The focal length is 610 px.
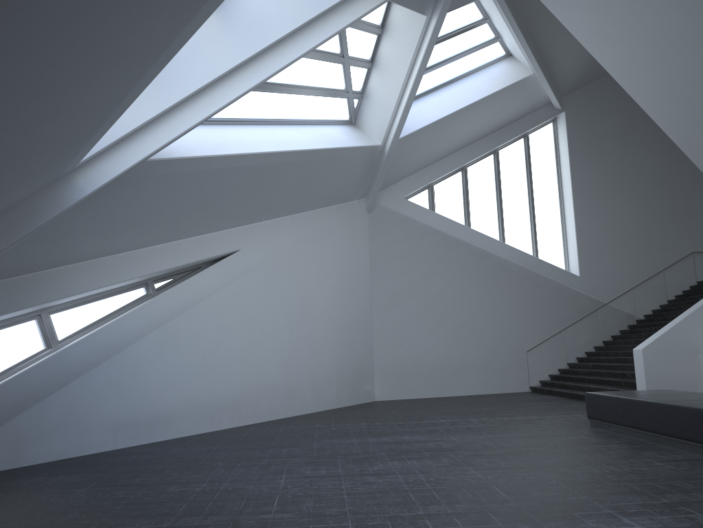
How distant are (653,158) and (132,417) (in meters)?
20.4

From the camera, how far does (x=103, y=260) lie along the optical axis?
10165 millimetres

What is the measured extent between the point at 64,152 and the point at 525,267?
16191 millimetres

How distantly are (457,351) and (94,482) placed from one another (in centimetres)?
1326

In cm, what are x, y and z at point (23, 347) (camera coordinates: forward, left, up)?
(924, 498, -127)

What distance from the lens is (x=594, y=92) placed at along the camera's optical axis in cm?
2205

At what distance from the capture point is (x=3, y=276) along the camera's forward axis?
8.66 meters

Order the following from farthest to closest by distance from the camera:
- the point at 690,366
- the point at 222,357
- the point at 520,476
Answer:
the point at 690,366 → the point at 222,357 → the point at 520,476

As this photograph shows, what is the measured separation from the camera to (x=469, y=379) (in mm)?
18681

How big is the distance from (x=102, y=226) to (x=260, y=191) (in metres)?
3.98

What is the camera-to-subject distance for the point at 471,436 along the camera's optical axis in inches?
383

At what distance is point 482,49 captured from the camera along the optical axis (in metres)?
18.3

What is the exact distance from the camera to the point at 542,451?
318 inches

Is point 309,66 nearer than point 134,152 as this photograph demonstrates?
No

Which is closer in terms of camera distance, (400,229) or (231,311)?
(231,311)

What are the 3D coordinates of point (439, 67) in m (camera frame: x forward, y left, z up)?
(17.44, -2.51, 5.63)

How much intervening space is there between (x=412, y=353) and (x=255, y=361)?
21.6ft

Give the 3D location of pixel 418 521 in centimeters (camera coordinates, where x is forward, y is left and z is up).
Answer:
(493, -54, -208)

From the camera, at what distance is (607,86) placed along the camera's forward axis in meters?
22.3

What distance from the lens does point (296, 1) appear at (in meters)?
10.0

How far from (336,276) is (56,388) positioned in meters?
8.56

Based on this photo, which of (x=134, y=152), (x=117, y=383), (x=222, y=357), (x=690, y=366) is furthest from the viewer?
(x=690, y=366)
